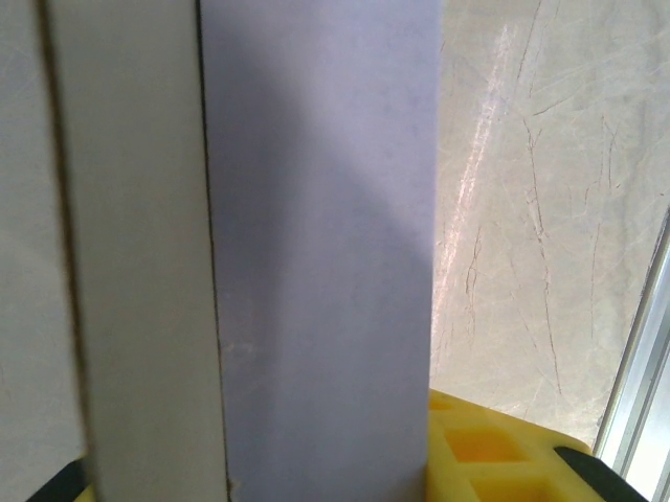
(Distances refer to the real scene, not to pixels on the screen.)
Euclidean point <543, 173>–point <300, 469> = 182 mm.
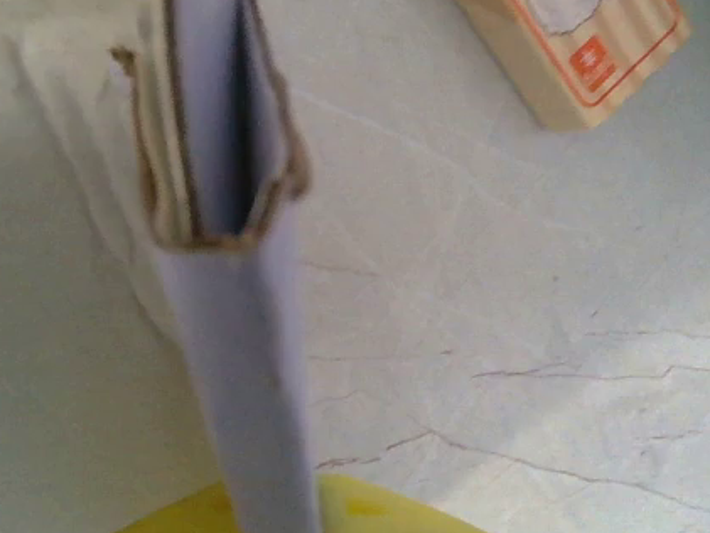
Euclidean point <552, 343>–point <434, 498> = 42 mm.
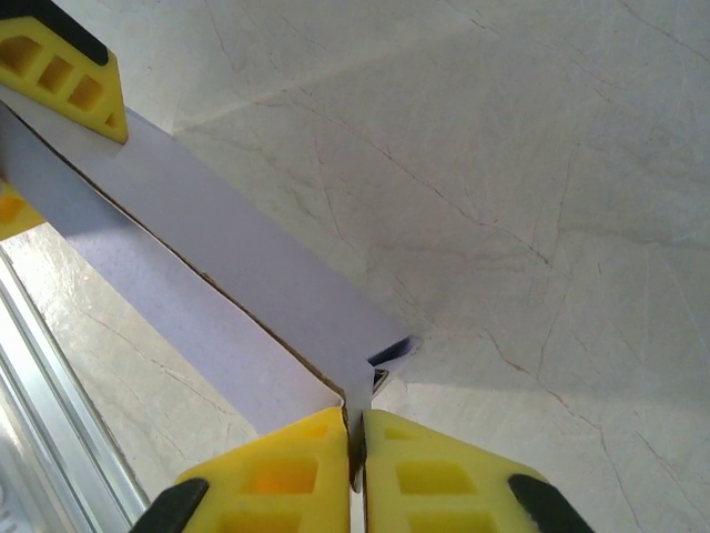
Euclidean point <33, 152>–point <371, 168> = 155 mm.
